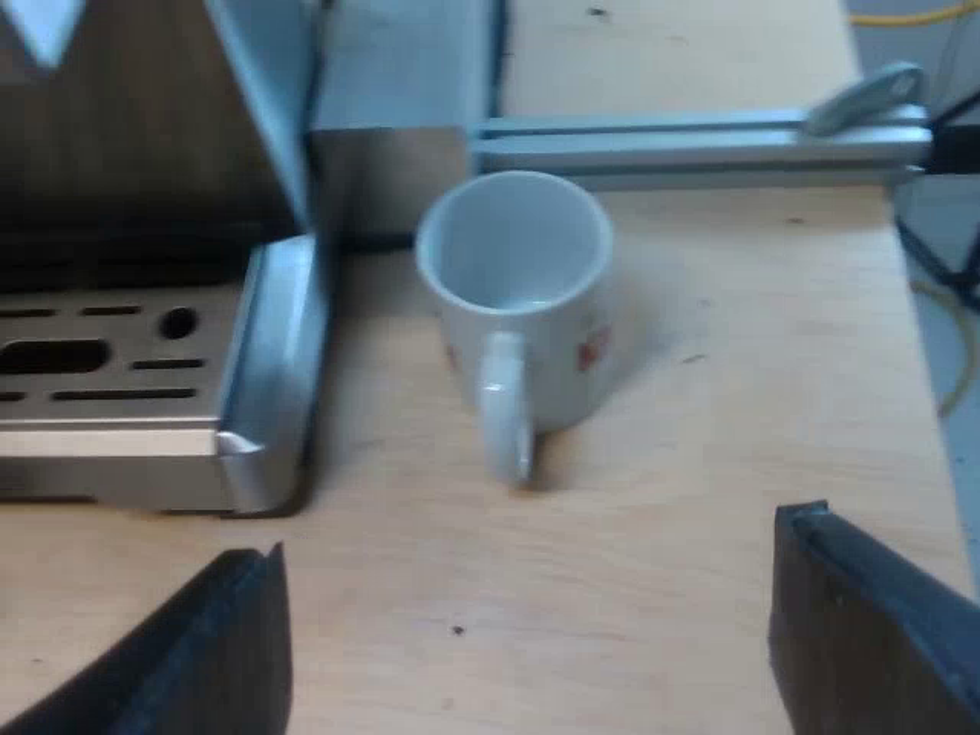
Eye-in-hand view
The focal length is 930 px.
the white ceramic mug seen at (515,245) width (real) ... 7.4 centimeters
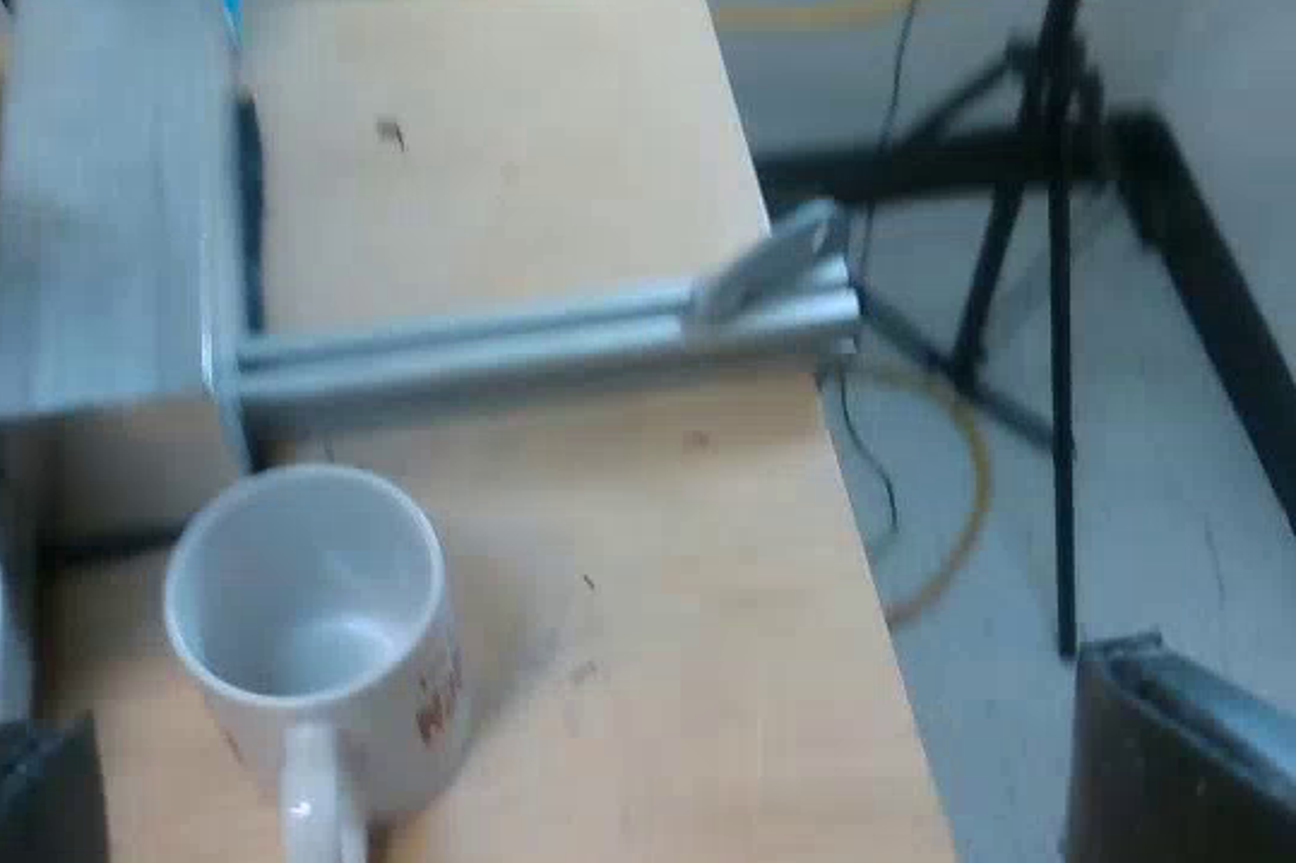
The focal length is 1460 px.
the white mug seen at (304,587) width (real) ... 7.3 centimeters
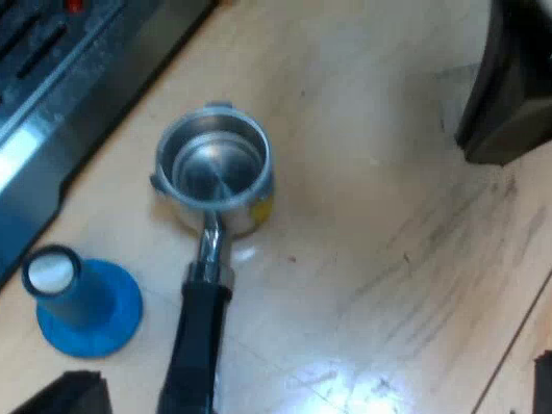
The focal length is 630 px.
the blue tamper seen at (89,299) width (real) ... 4.8 centimeters
